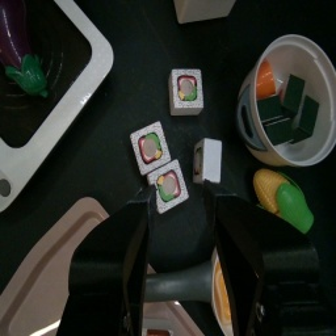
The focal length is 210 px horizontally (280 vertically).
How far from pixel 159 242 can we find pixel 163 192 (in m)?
0.050

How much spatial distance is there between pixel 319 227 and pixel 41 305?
0.368 m

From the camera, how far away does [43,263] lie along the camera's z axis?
0.221m

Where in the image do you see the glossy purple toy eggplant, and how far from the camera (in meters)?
(18, 48), 0.180 meters

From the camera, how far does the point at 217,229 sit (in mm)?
123

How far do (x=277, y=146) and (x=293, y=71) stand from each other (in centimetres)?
7.9

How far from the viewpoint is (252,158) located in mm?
285

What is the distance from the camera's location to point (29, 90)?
190mm

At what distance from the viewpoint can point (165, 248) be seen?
25.2 cm

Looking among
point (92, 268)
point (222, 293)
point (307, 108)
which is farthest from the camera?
point (307, 108)

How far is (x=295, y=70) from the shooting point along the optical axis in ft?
0.881

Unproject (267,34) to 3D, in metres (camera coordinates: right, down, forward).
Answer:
(0.148, -0.149, 0.308)

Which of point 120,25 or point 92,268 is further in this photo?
point 120,25

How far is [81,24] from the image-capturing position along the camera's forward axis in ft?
0.714

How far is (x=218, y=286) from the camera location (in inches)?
8.95

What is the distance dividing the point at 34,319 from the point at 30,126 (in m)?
0.154

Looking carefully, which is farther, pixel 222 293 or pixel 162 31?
pixel 162 31

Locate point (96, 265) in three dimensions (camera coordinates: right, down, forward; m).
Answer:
(-0.025, 0.026, 0.071)
